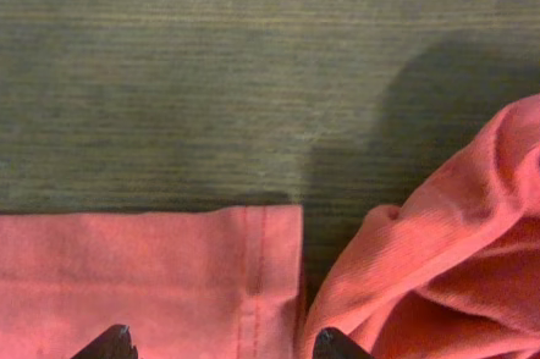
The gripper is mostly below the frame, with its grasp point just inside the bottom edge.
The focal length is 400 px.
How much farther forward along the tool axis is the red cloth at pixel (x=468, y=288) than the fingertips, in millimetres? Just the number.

25

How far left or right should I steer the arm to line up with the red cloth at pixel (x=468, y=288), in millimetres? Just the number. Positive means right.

73

